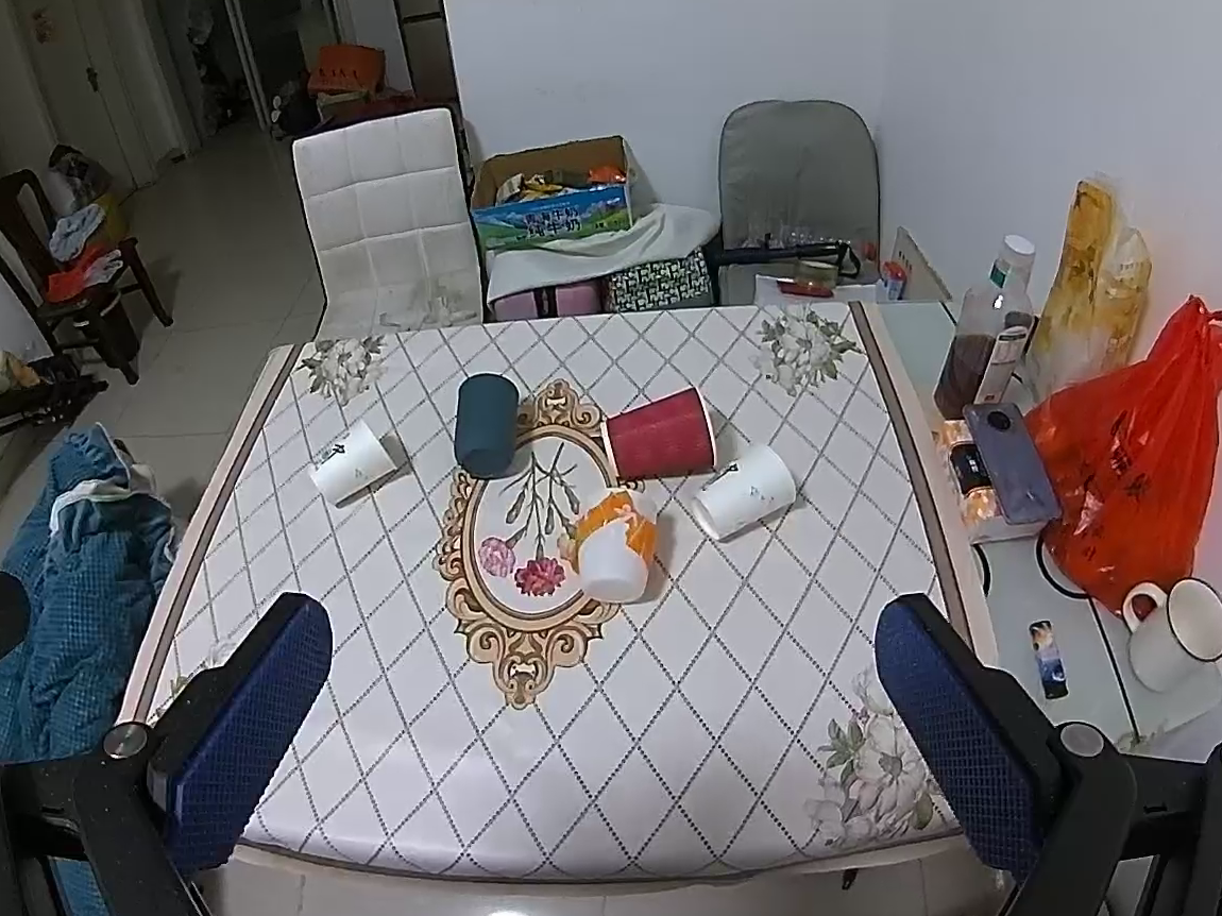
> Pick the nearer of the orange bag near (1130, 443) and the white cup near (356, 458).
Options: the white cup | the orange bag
the orange bag
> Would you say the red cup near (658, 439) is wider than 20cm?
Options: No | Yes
No
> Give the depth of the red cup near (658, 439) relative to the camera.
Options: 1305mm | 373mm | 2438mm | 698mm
698mm
